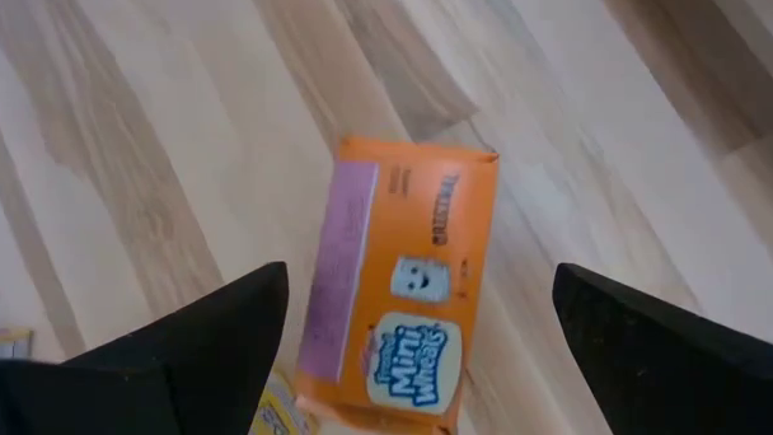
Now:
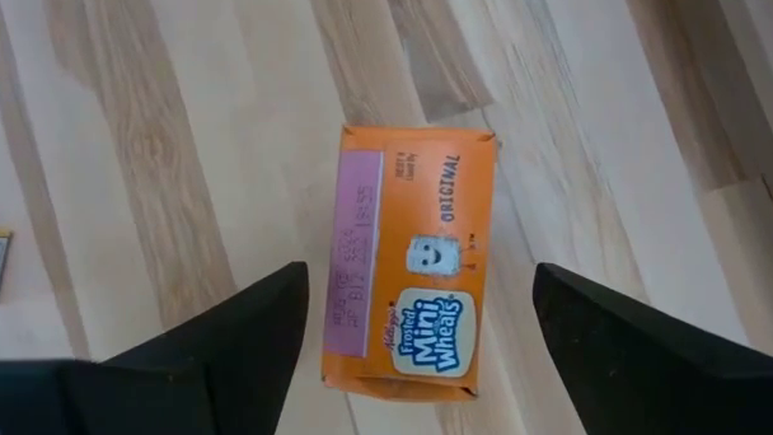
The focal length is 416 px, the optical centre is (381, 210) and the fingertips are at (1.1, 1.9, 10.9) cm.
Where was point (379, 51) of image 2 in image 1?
[353, 82]
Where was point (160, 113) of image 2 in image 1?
[155, 189]
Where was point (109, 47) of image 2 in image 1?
[99, 138]
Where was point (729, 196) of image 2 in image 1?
[747, 157]
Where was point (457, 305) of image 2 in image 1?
[441, 336]
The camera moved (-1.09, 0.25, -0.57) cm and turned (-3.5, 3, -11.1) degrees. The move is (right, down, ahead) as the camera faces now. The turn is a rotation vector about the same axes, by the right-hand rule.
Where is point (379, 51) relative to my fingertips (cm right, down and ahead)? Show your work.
Match in image 1: (353, 82)
Lens distortion: small
With the camera's turn undone = (353, 82) rotated by (3.5, -3, 11.1) degrees = (359, 48)
Disparity in x = 359 - 379 = -20 px
Pixels from centre = 359 - 381 = -22 px
Depth = (focal length * move right - pixels from centre * move ahead) / disparity = (416 * (-1.09) - (-22) * (-0.57)) / (-20) = (-453.44 - 12.54) / (-20) = -465.98 / (-20) = 23.3 cm
Right of the camera = (x - centre x) * depth / focal length = (379 - 381) * 23.3 / 416 = -0.1 cm
Down from the camera = (y - centre y) * depth / focal length = (51 - 210) * 23.3 / 416 = -8.9 cm
Offset = (right, down, depth) - fingertips = (-0.1, -8.9, 23.3) - (1.1, 1.9, 10.9) = (-1.2, -10.8, 12.4) cm
Between the fingers? no
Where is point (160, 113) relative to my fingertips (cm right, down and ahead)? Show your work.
Match in image 1: (155, 189)
Lens distortion: small
With the camera's turn undone = (155, 189) rotated by (3.5, -3, 11.1) degrees = (135, 115)
Disparity in x = 135 - 160 = -25 px
Pixels from centre = 135 - 381 = -246 px
Depth = (focal length * move right - pixels from centre * move ahead) / disparity = (416 * (-1.09) - (-246) * (-0.57)) / (-25) = (-453.44 - 140.22) / (-25) = -593.66 / (-25) = 23.7 cm
Right of the camera = (x - centre x) * depth / focal length = (160 - 381) * 23.7 / 416 = -12.6 cm
Down from the camera = (y - centre y) * depth / focal length = (113 - 210) * 23.7 / 416 = -5.5 cm
Offset = (right, down, depth) - fingertips = (-12.6, -5.5, 23.7) - (1.1, 1.9, 10.9) = (-13.7, -7.4, 12.8) cm
Between the fingers? no
